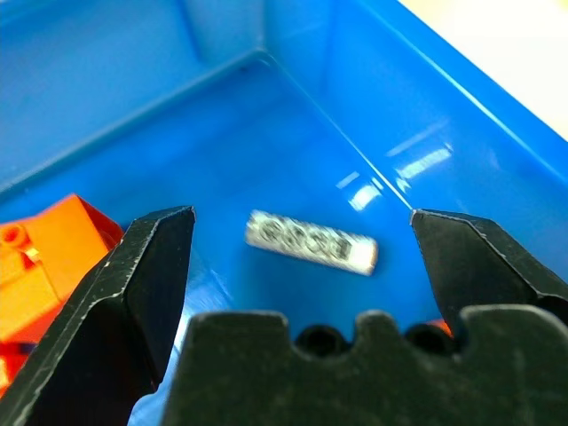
The camera's distance to pixel [338, 247] is greater than its distance to pixel [391, 23] by 23 millimeters.
Seen from the camera, pixel [328, 45] lies at a depth of 131 millimeters.
As far as I can tell, pixel [177, 320] is 81 millimeters from the camera.
Along the camera's viewing axis, pixel [130, 113] is 155 millimeters out.
The picture puts pixel [147, 81] at a depth of 150 millimeters.
The range from the camera to pixel [328, 75] is 143 millimeters.
As the crow flies, pixel [338, 247] to pixel [328, 75] is 70 millimeters.
